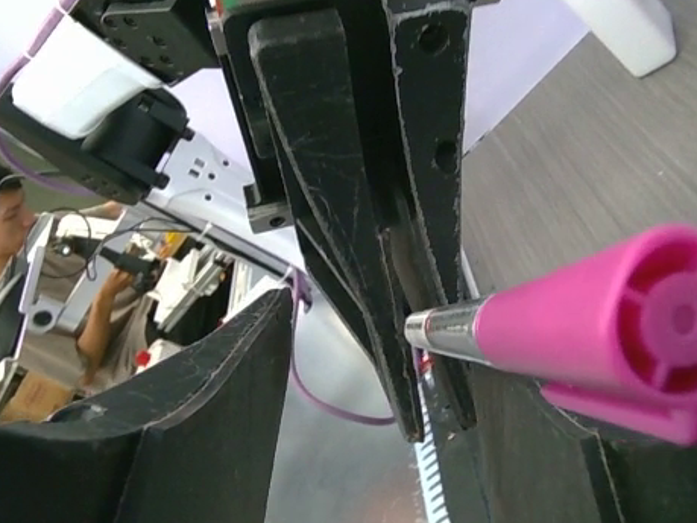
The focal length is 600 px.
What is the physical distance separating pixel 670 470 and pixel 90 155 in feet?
1.569

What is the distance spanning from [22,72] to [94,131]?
63 millimetres

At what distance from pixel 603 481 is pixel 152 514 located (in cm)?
4.8

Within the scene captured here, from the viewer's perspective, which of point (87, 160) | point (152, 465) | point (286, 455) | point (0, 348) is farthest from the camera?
point (286, 455)

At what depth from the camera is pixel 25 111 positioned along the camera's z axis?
1.420 feet

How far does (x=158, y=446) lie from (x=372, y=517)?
59.6 centimetres

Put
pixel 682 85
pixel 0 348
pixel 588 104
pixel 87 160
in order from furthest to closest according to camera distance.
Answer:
1. pixel 0 348
2. pixel 588 104
3. pixel 682 85
4. pixel 87 160

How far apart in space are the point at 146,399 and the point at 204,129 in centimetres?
77.9

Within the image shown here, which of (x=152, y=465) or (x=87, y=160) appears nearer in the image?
(x=152, y=465)

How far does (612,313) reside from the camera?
0.168 ft

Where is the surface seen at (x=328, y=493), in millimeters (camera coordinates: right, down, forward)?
(-22, 263, 692)

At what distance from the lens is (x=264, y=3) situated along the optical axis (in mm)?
144

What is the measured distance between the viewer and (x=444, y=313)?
0.387ft

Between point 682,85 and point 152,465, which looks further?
point 682,85

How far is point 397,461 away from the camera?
621mm

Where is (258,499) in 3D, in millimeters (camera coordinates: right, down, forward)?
(-16, 43, 112)

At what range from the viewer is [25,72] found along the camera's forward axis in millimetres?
409

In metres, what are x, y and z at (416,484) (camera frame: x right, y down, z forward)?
(0.067, 0.215, 0.583)

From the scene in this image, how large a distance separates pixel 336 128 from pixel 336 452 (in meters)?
0.623

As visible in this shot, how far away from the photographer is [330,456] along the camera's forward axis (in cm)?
72.3

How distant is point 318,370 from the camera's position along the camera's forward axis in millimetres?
831

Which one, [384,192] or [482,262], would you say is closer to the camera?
[384,192]

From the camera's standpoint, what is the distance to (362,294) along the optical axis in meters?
0.162
